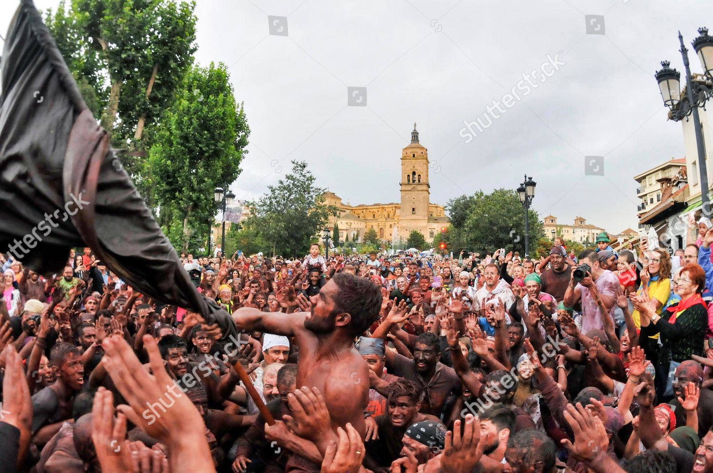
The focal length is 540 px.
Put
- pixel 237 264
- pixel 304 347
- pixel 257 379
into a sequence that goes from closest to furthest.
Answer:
1. pixel 304 347
2. pixel 257 379
3. pixel 237 264

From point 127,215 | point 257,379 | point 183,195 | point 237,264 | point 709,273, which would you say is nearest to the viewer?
point 127,215

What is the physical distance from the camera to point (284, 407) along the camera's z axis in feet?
11.1

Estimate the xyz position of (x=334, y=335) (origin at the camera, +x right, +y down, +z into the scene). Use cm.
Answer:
(-12, 54, 293)

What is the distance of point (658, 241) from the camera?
18.5 m

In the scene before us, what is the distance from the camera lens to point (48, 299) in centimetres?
744

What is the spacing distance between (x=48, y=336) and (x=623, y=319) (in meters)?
6.19

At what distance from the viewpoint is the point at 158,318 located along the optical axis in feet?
20.3

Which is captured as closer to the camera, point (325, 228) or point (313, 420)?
point (313, 420)

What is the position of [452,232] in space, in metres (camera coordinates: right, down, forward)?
(9.04, -0.38, 50.75)

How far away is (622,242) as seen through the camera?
800 inches

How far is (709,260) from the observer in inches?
248

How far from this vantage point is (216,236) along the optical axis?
2980 inches

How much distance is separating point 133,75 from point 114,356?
2407 centimetres

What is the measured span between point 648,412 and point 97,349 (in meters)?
4.17

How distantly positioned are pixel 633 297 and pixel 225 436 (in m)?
3.69

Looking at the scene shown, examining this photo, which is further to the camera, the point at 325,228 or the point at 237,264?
the point at 325,228

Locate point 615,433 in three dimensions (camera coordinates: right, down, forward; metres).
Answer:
(1.69, 1.28, 3.49)

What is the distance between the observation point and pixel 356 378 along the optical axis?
2.78m

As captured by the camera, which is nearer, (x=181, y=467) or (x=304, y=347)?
(x=181, y=467)

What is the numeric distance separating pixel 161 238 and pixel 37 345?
7.23 ft

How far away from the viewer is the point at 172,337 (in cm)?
454

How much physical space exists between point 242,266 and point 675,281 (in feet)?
21.8
